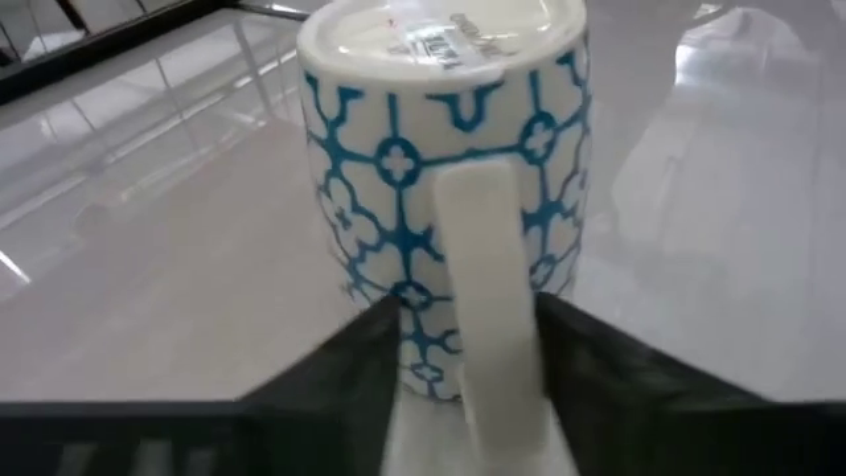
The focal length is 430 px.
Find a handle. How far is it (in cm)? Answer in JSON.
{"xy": [477, 196], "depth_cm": 8.5}
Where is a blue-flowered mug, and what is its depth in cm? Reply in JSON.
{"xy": [444, 91], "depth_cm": 8.1}
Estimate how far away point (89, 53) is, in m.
0.38
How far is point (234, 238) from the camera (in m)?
0.21
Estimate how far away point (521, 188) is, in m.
0.09
